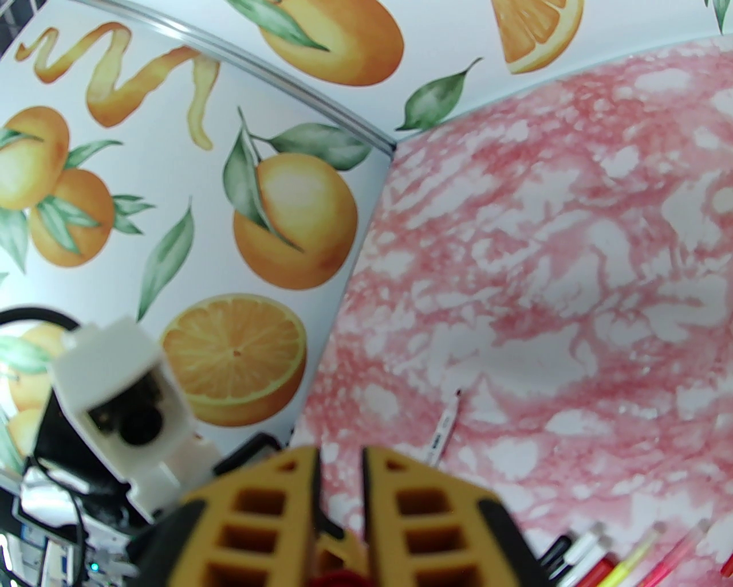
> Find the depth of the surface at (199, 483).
Around 145 millimeters.
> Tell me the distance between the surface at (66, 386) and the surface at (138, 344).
Around 30 millimeters.
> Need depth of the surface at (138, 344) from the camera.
Around 105 millimeters.
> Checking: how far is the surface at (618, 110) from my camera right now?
Around 318 millimeters.
